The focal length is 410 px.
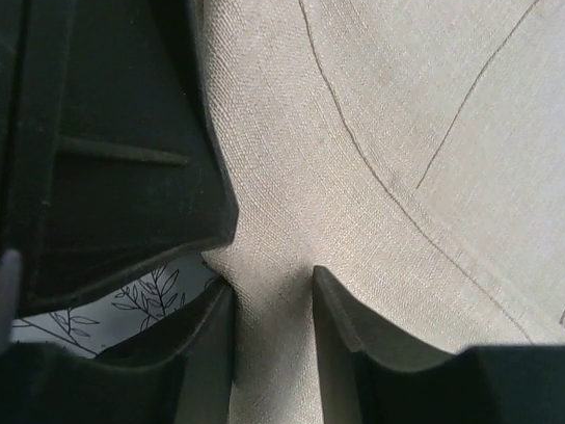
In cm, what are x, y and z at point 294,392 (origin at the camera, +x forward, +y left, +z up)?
(15.9, -0.5, -7.2)

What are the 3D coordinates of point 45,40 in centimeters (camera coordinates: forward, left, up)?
(4.7, 2.7, 2.0)

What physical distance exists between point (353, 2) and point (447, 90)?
0.062 m

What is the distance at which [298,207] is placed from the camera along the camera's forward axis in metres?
0.152

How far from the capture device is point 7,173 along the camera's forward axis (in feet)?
0.150

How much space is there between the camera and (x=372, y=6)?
16.1cm

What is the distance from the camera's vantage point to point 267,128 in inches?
5.48

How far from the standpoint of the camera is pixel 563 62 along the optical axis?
0.223 meters

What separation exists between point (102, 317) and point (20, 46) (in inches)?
4.25

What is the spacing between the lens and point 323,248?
0.161m

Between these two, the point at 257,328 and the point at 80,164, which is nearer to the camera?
the point at 80,164

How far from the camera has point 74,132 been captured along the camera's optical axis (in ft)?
0.217

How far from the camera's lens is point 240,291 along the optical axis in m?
0.135

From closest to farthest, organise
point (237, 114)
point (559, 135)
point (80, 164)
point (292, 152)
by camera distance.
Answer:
point (80, 164), point (237, 114), point (292, 152), point (559, 135)

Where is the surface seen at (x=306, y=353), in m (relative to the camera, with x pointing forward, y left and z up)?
(0.158, -0.010, -0.056)

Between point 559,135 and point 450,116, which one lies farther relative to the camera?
point 559,135

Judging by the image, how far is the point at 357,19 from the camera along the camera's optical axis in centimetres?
15.9

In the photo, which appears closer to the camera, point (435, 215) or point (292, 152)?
point (292, 152)

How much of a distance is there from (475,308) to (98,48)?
0.197 meters

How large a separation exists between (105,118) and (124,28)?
16 mm

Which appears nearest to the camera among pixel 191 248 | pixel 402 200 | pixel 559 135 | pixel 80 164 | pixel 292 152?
pixel 80 164

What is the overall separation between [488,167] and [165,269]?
16.7cm

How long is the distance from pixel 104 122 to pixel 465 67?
0.174 metres
